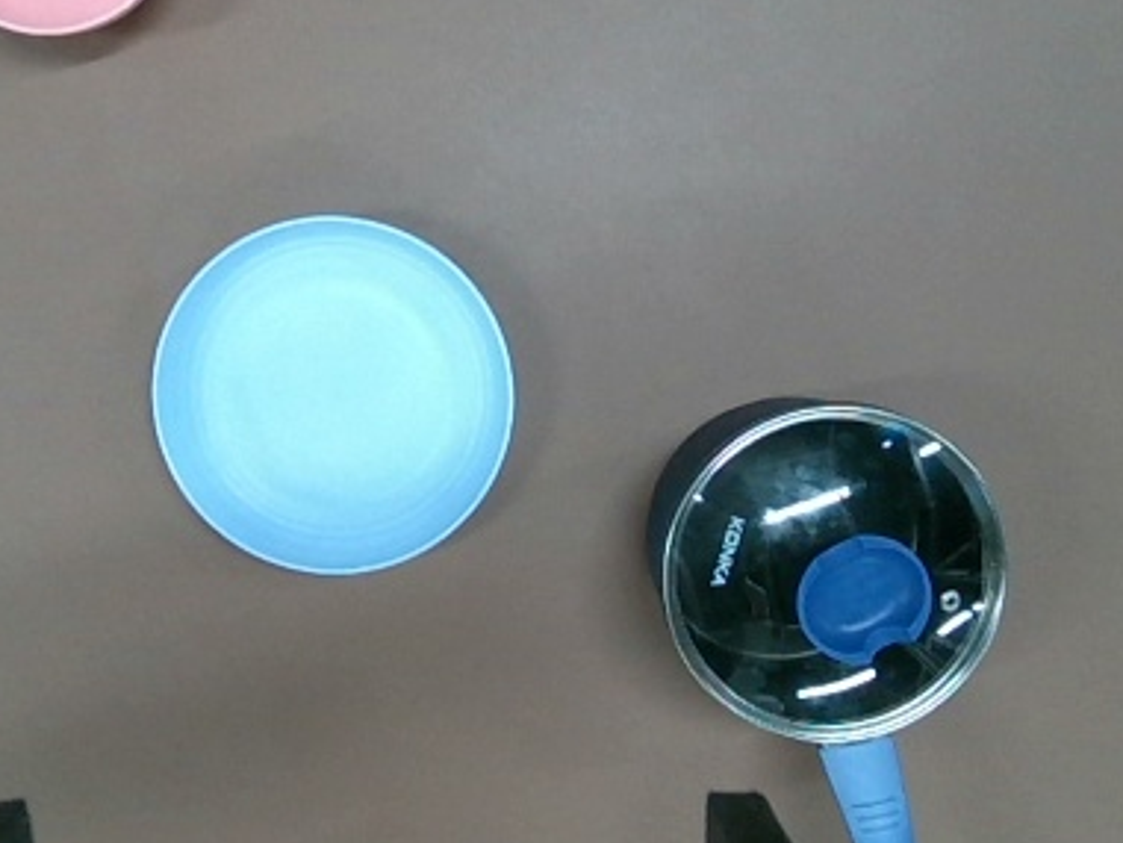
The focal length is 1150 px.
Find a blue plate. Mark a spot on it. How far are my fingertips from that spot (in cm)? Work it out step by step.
Where the fingertips would meet: at (371, 817), depth ≈ 16.4 cm
Blue plate: at (331, 381), depth ≈ 64.6 cm
Forward = object depth − fingertip depth = 64.6 − 16.4 = 48.2 cm
Right of the fingertips ≈ -5.4 cm
Down from the fingertips ≈ -7.2 cm
Total distance = √(forward² + right² + down²) = √(48.2² + (-5.4)² + (-7.2)²) = 49.0 cm
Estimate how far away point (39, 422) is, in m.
0.654
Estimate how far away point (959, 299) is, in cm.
63.1
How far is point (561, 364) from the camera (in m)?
0.643
